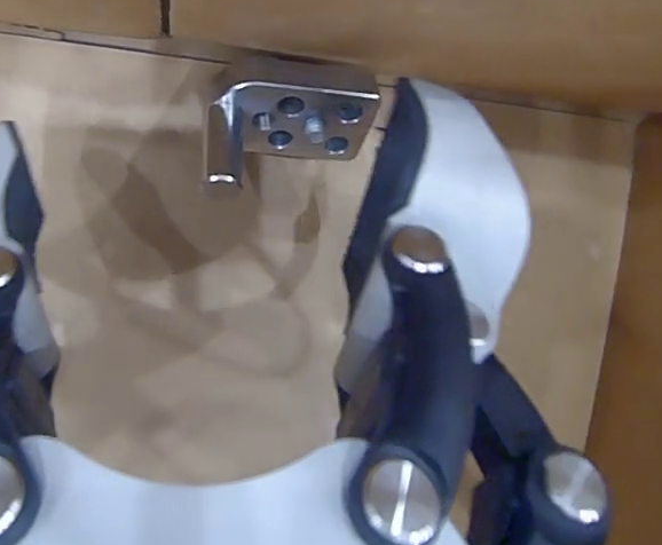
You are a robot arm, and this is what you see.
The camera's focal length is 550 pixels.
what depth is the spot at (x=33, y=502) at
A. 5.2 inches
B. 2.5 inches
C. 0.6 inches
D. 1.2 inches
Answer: B. 2.5 inches
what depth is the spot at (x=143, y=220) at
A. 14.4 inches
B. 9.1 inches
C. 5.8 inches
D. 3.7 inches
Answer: C. 5.8 inches
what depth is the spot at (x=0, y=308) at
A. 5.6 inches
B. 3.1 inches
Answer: B. 3.1 inches
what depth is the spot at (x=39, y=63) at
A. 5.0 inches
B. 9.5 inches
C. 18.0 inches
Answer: A. 5.0 inches
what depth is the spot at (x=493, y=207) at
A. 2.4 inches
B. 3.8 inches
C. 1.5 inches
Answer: B. 3.8 inches
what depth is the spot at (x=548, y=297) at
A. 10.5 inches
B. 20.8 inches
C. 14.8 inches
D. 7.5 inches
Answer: D. 7.5 inches
